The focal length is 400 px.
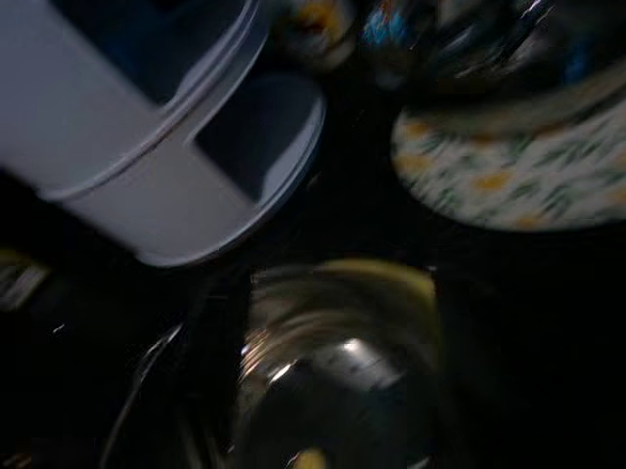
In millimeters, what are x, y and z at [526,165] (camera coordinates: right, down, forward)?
(117, -38, 220)

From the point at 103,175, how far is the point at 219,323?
8.74 inches

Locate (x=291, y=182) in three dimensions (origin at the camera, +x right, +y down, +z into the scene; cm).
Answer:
(-2.0, -4.0, 31.2)

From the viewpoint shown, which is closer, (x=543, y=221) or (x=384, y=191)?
(x=543, y=221)

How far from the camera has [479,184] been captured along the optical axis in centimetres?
22.7

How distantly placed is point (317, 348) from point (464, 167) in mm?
140

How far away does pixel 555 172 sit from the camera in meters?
0.210

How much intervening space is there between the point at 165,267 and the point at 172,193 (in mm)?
109

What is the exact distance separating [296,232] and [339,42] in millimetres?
219

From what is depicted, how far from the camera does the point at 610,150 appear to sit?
20.1 centimetres

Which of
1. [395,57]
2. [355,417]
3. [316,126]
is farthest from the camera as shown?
[316,126]

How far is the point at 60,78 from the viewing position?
21.4cm

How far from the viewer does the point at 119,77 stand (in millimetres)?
224

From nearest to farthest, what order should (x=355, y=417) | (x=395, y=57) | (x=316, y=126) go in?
(x=355, y=417) → (x=395, y=57) → (x=316, y=126)

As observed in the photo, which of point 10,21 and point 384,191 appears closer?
point 10,21

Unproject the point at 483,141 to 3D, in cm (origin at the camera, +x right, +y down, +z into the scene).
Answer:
(10.2, -5.7, 24.2)

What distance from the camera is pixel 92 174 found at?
259 millimetres

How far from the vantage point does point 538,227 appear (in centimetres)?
20.5

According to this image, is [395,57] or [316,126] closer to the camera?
[395,57]

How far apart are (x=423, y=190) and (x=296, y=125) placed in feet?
0.487

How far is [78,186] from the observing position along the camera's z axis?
0.890ft

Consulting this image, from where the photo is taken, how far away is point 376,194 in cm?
27.7

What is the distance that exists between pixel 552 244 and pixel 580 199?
26 mm
